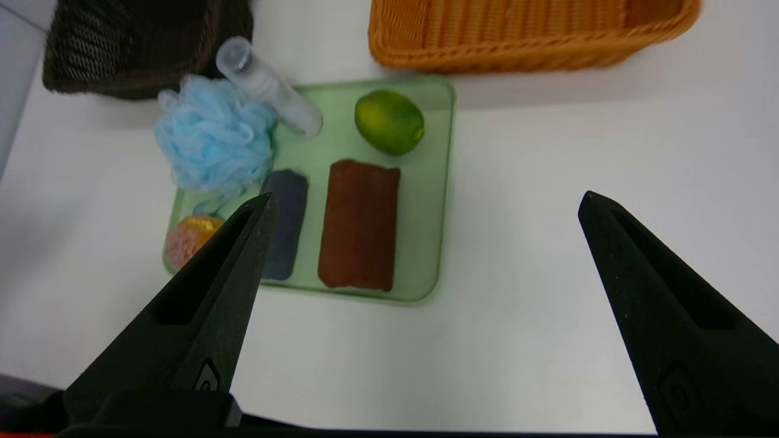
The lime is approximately 7.6 cm in width.
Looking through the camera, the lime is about 40.7 cm away.
